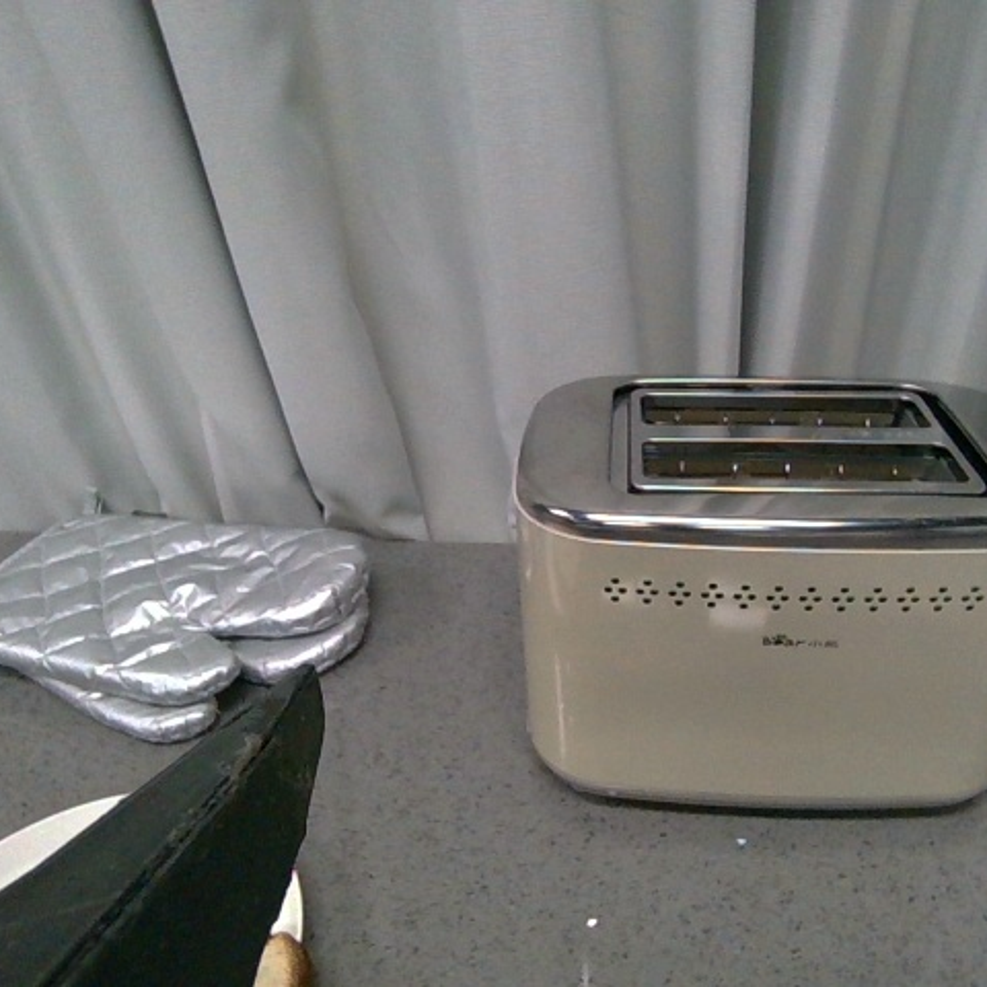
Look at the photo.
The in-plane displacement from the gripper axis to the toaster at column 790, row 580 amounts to 8 centimetres to the right and 12 centimetres down.
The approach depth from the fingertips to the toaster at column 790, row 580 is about 19 centimetres.
